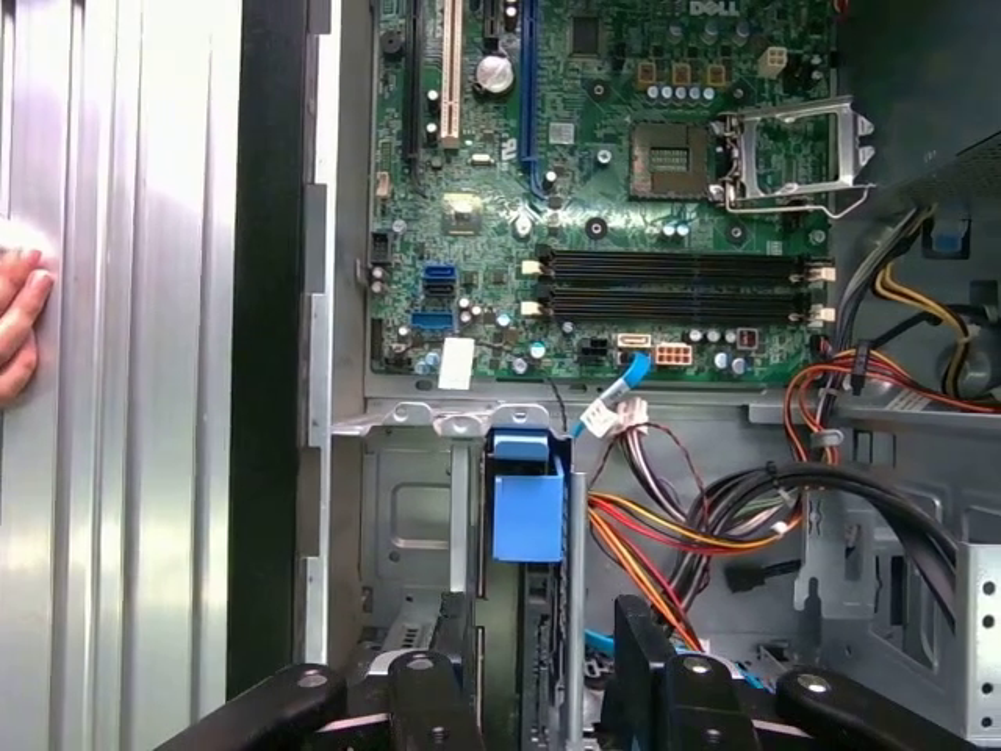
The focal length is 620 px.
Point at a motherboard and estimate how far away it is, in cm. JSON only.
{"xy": [557, 227], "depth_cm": 33.0}
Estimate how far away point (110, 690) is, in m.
0.348
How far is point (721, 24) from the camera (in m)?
0.330
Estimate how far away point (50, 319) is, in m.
0.349
